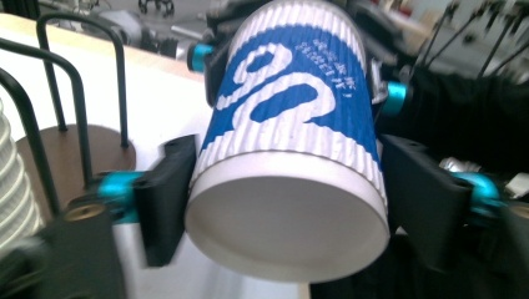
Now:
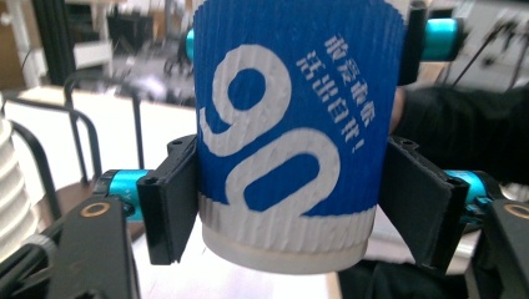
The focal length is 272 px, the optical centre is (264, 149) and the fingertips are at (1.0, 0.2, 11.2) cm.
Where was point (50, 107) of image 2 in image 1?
[29, 52]
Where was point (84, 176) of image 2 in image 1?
[61, 123]
